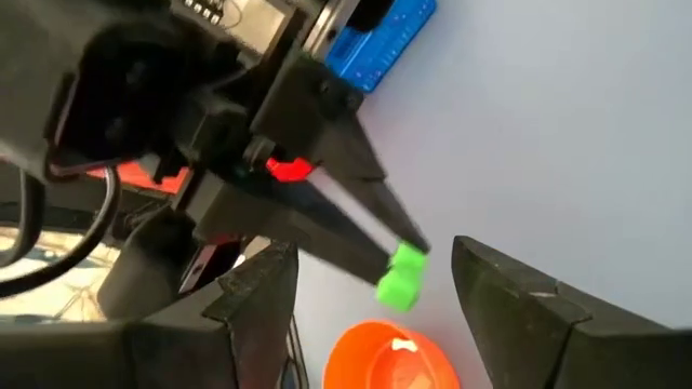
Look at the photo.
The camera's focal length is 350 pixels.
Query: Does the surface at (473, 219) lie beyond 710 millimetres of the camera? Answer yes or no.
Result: no
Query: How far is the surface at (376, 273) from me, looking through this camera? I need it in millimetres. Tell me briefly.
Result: Its depth is about 125 millimetres.
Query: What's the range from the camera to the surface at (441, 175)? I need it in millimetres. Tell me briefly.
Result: 326 millimetres or so.
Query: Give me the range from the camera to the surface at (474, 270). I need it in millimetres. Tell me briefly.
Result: Depth: 89 millimetres.
